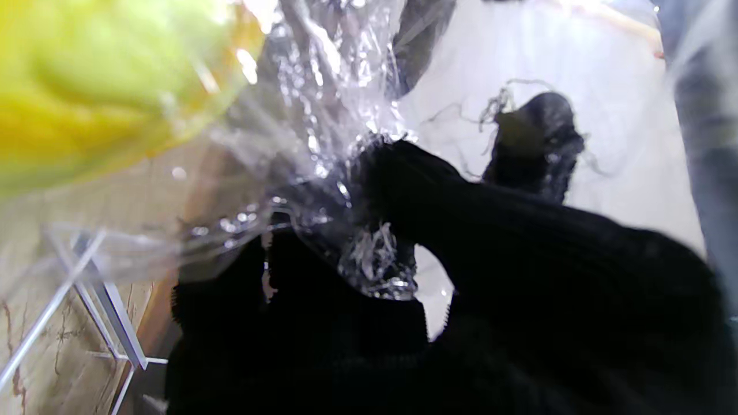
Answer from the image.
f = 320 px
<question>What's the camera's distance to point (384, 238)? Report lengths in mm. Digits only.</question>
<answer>99</answer>
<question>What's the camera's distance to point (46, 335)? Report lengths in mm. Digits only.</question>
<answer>203</answer>
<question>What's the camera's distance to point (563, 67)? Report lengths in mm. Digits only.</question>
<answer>818</answer>
